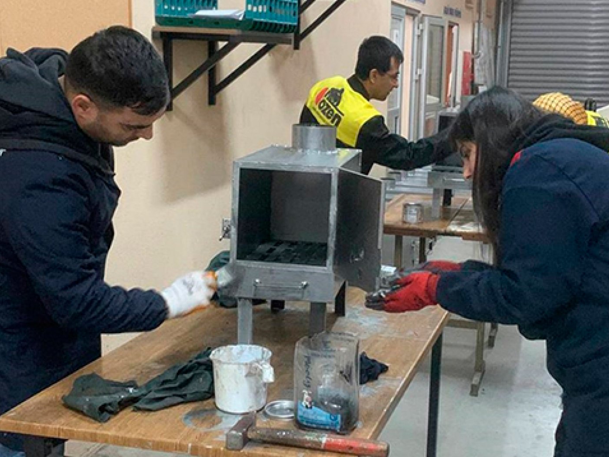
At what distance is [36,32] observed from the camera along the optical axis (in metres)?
2.18

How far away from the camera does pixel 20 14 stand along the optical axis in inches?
83.7

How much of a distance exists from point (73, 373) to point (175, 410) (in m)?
0.28

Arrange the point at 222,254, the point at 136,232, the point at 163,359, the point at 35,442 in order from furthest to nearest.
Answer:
the point at 136,232
the point at 222,254
the point at 163,359
the point at 35,442

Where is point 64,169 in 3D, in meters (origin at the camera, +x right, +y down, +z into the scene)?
(-0.41, -0.10, 1.44)

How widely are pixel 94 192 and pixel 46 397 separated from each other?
38cm

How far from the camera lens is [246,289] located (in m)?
1.66

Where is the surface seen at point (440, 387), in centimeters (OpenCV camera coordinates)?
(58, 67, 353)

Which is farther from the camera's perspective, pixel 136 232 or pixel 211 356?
pixel 136 232

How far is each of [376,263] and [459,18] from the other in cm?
772

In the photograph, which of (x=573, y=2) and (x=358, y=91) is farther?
(x=573, y=2)

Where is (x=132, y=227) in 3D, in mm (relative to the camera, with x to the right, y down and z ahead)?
(-545, -2, 2688)

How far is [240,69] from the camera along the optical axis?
3.13 m

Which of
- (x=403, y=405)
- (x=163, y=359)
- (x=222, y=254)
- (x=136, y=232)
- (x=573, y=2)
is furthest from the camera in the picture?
(x=573, y=2)

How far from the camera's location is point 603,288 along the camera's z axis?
139cm

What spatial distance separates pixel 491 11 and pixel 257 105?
26.1 ft

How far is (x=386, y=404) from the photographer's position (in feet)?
5.09

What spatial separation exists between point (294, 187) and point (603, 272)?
741 millimetres

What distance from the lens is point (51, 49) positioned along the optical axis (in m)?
1.65

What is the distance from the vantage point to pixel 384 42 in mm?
3421

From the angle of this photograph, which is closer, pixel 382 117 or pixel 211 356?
pixel 211 356

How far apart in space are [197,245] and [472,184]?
178 centimetres

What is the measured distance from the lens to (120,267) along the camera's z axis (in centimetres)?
263
